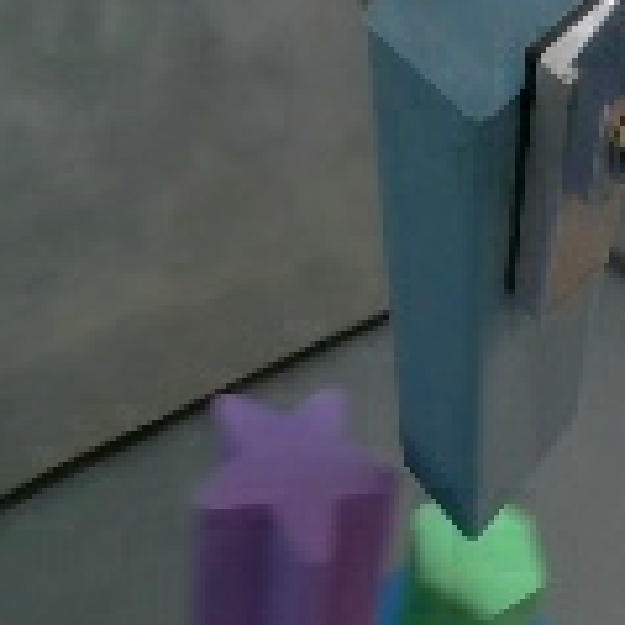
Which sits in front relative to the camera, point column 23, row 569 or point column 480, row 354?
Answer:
Point column 480, row 354 is in front.
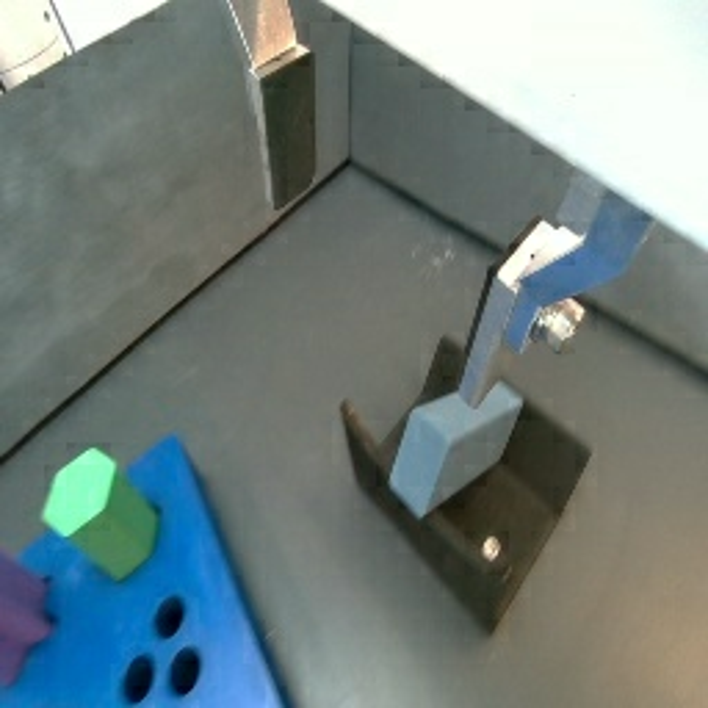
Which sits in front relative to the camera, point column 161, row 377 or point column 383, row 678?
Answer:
Point column 383, row 678 is in front.
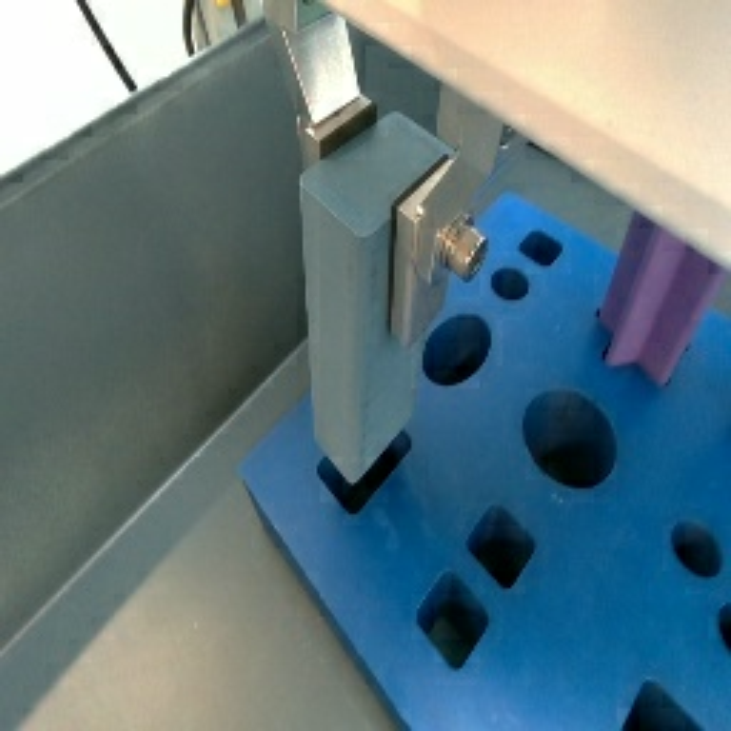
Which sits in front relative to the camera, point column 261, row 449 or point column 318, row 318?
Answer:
Point column 318, row 318 is in front.
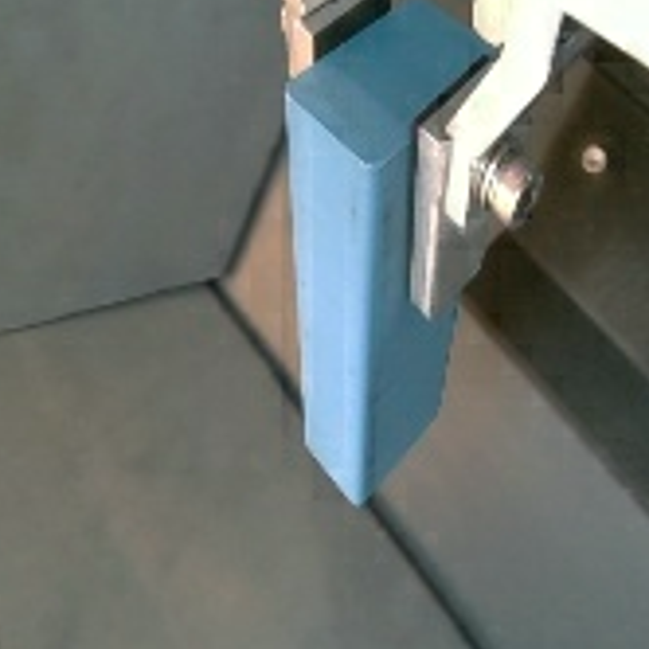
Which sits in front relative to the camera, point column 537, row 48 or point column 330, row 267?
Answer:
Point column 537, row 48 is in front.
